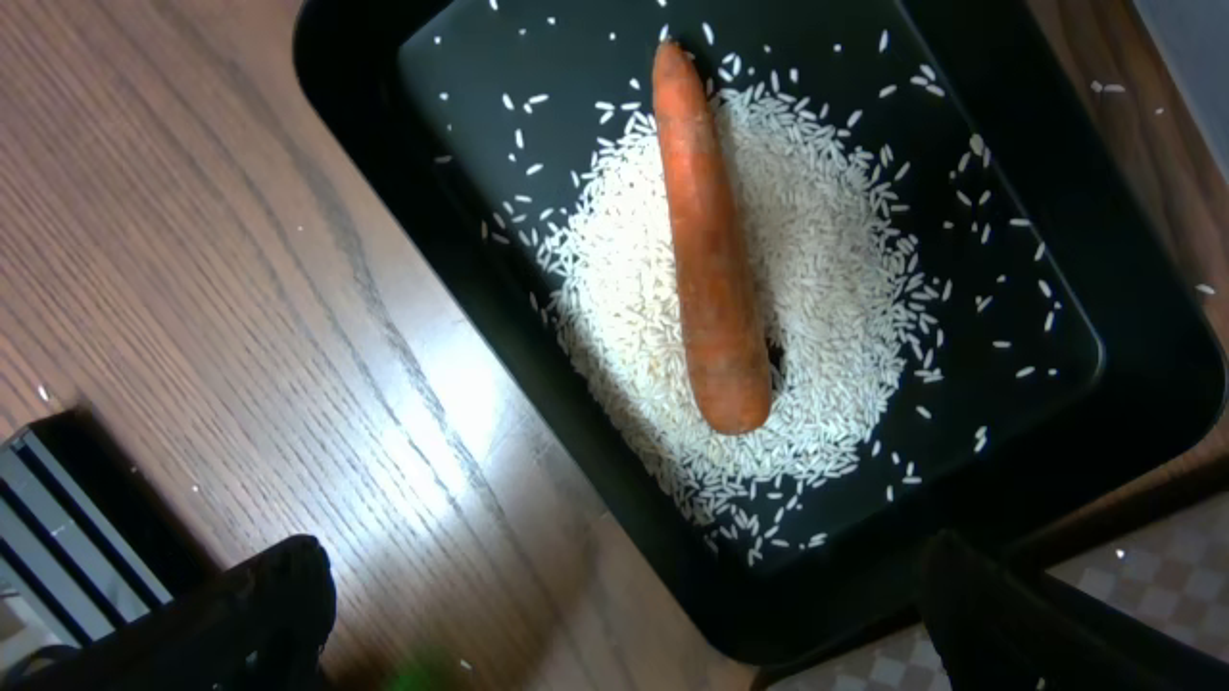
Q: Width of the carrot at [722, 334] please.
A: 0.023 m.
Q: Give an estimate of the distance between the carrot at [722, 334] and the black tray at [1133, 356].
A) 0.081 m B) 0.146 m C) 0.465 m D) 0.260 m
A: B)
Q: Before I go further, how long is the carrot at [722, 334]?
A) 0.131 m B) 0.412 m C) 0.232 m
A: A)
